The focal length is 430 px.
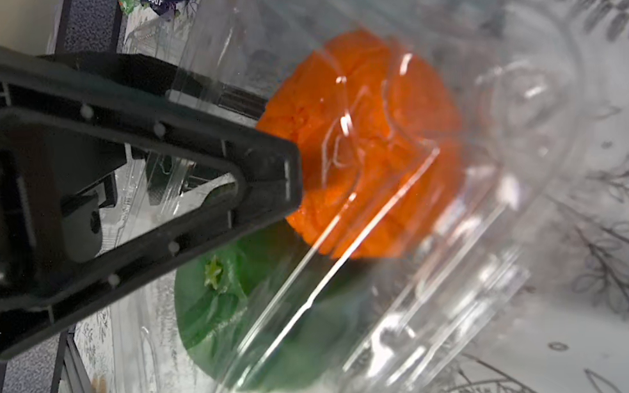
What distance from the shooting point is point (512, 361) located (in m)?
0.13

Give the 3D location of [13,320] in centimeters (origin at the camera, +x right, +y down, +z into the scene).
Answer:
(-7.3, 2.9, 9.2)

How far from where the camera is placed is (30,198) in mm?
88

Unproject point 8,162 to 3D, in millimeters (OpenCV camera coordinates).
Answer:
(-69, -7, 84)

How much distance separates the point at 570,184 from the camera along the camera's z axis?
0.12m

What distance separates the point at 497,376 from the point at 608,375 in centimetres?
2.5

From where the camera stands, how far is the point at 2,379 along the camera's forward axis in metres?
0.60

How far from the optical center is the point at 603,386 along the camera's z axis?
0.11 metres

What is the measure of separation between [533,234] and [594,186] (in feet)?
0.06

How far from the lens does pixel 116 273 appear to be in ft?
0.33

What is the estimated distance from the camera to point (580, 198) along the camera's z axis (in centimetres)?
12.1

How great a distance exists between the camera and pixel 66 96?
0.09m

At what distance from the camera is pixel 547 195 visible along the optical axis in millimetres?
126

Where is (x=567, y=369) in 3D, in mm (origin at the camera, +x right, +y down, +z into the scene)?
(57, 38, 117)
